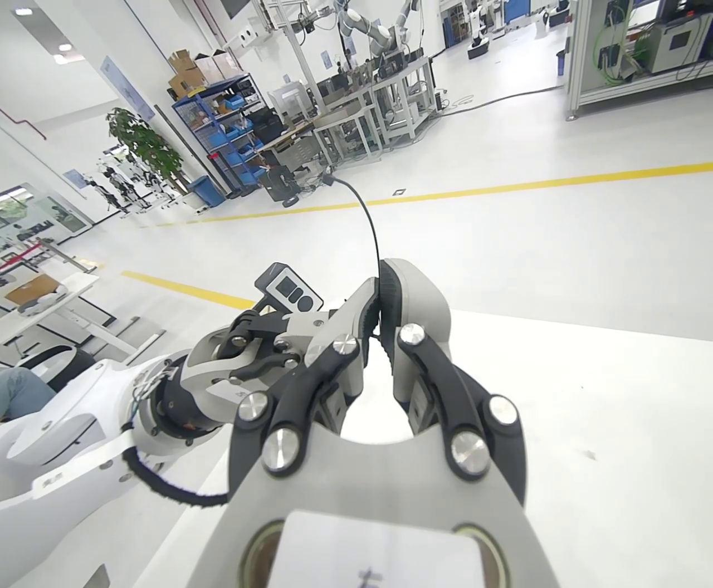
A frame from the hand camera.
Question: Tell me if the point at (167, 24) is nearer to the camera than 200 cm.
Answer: No.

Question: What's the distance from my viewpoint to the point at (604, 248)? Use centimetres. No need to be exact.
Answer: 128 cm.

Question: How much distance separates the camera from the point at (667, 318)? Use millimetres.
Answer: 965 mm.

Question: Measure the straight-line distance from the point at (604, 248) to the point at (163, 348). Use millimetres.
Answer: 3048 mm.

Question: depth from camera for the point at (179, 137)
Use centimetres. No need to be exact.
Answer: 424 cm.

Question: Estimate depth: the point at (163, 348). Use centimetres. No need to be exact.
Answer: 198 cm.

